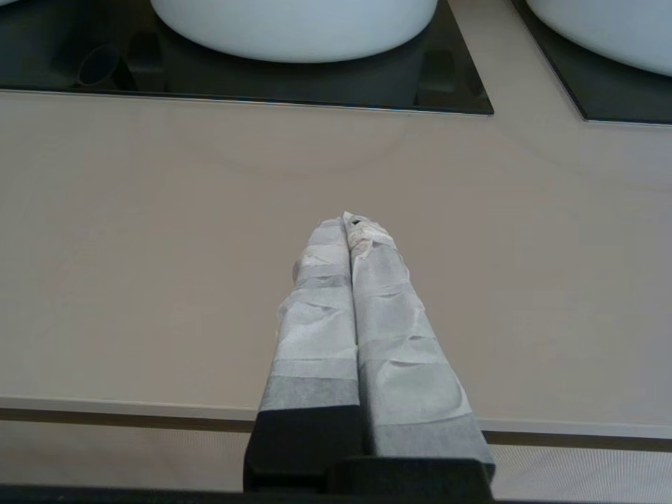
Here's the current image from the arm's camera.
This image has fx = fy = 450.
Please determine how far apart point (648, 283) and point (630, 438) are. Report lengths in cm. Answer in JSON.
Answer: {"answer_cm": 10.6}
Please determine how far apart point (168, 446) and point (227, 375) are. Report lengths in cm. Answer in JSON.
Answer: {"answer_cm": 4.8}
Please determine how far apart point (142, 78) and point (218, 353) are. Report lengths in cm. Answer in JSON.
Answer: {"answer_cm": 28.4}
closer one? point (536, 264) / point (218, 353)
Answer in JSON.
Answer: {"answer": "point (218, 353)"}
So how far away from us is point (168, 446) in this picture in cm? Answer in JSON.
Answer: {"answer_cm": 23.2}
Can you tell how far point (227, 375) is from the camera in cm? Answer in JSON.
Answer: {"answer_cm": 23.5}
